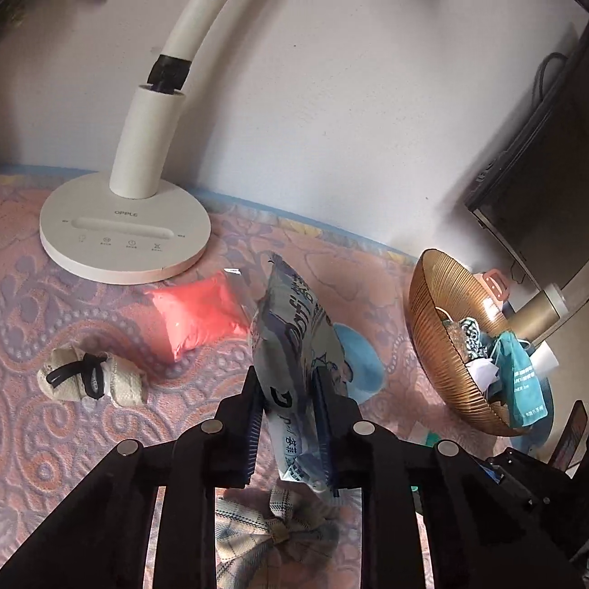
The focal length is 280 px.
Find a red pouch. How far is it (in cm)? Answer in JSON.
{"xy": [202, 311], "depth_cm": 16.5}
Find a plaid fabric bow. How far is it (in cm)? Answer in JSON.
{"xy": [248, 536], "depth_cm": 10.4}
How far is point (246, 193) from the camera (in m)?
0.328
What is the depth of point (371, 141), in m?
0.298
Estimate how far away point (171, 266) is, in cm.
18.2
